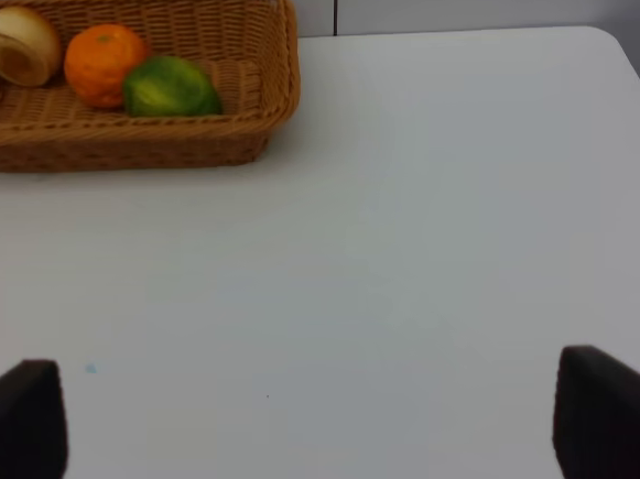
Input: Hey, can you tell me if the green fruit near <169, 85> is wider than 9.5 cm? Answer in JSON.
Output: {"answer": false}
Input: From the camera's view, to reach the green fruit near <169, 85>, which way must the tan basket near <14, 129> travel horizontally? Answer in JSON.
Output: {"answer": "right"}
